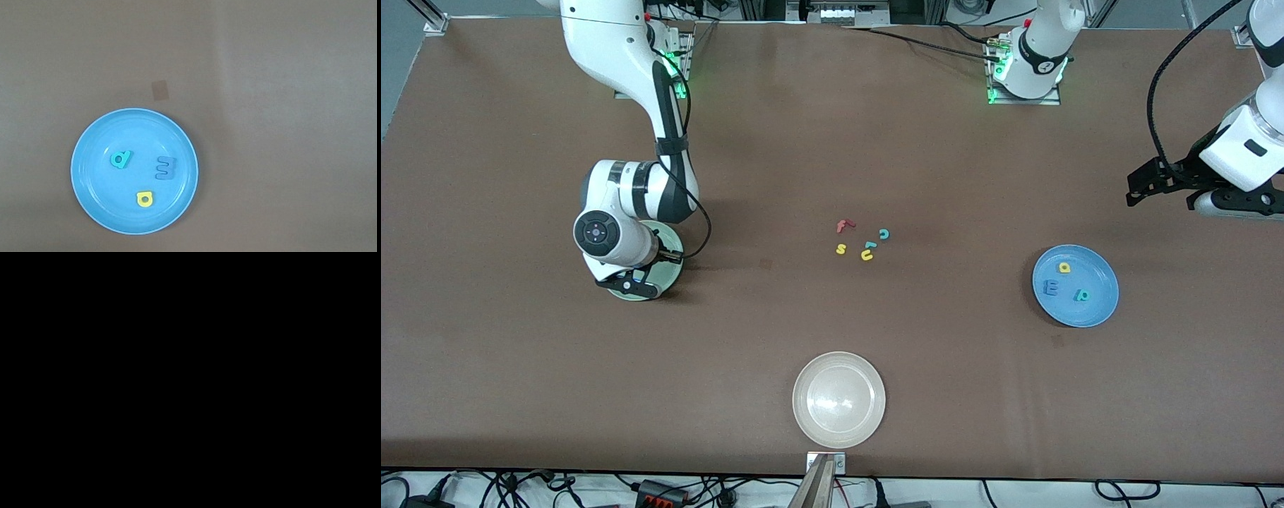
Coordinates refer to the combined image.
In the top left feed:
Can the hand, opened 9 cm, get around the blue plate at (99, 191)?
no
